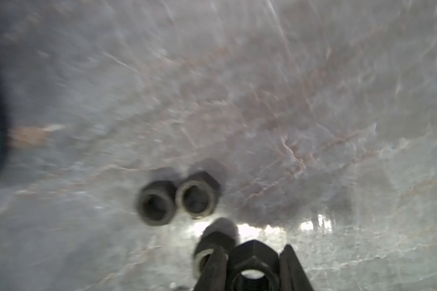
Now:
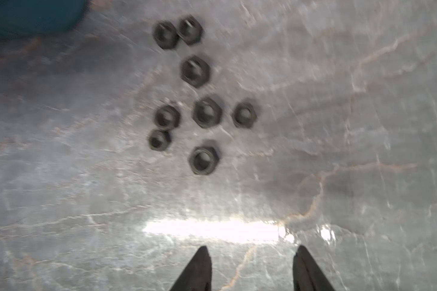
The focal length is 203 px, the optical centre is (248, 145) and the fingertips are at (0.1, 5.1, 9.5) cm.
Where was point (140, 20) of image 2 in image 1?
[108, 169]
